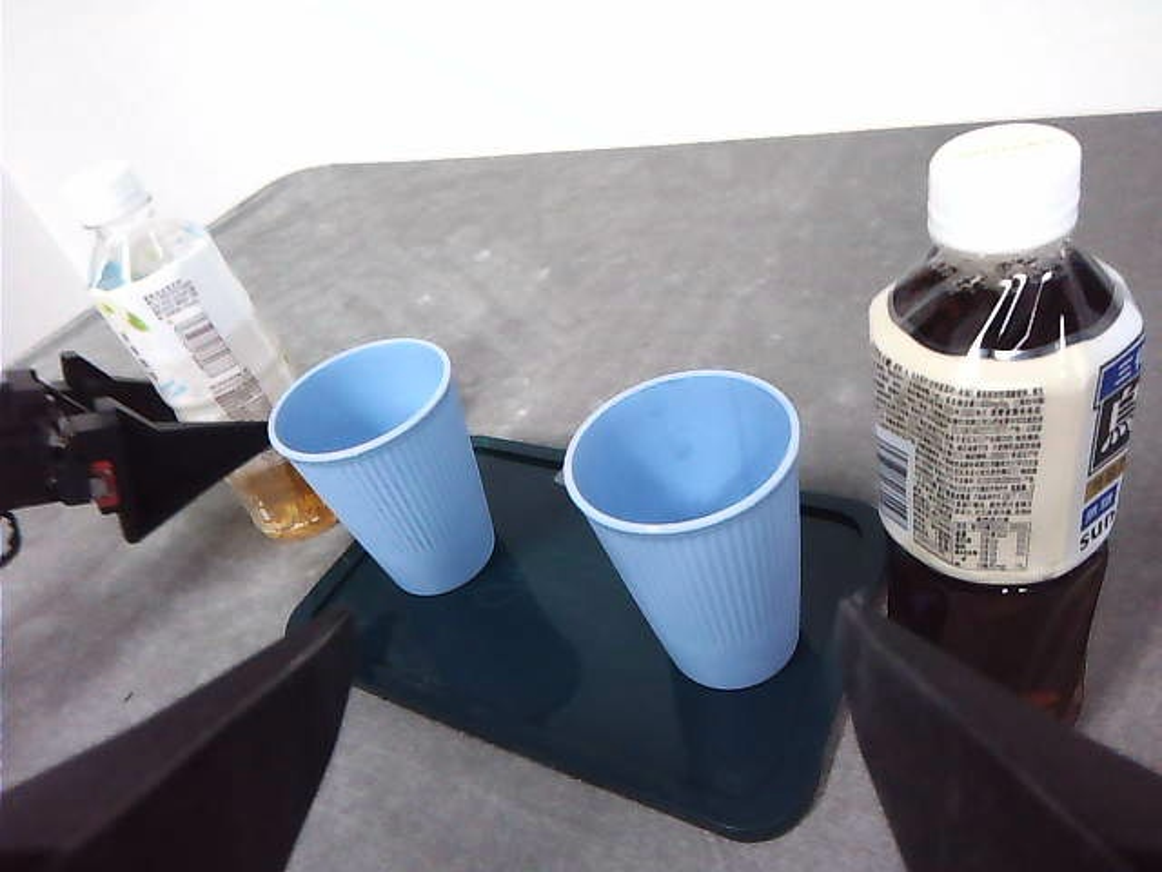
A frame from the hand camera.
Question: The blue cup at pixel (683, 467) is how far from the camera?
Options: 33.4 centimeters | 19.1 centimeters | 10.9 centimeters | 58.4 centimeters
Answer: 33.4 centimeters

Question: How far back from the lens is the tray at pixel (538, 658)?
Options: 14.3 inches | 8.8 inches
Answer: 14.3 inches

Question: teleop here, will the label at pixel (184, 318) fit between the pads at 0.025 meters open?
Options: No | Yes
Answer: No

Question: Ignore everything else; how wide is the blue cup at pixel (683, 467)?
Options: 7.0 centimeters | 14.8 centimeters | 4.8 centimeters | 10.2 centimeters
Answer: 7.0 centimeters

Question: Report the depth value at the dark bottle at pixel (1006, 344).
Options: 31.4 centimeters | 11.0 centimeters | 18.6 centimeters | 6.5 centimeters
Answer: 18.6 centimeters

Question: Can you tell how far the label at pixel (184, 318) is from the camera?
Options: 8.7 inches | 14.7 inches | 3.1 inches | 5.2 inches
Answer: 14.7 inches

